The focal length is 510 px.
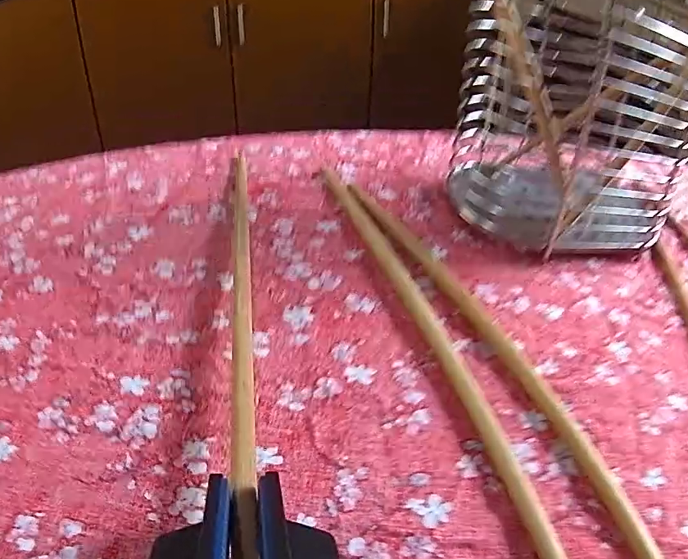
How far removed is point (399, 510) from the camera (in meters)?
0.132

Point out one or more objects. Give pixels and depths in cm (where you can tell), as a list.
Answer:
- round steel wire utensil holder (584,142)
- long pale wooden chopstick (242,322): 16.4 cm

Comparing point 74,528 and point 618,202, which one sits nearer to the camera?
point 74,528

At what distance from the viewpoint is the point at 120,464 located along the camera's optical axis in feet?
0.435

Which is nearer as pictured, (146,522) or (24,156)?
(146,522)

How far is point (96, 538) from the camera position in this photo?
0.113 m

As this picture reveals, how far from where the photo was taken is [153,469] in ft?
0.436

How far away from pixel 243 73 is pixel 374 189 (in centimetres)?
107.0

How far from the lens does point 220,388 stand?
0.160 m

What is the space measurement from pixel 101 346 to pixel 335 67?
1227 mm

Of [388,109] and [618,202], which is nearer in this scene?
[618,202]

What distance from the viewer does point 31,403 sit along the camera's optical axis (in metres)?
0.145

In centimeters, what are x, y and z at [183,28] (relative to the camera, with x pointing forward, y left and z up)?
(107.7, 35.2, 62.5)

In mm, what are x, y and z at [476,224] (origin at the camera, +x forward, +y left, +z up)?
(239, -64, 28)

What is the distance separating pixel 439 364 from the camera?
6.92 inches

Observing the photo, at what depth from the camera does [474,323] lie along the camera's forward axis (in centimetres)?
19.2

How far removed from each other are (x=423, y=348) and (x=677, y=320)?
0.146m

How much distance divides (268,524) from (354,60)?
4.323 feet
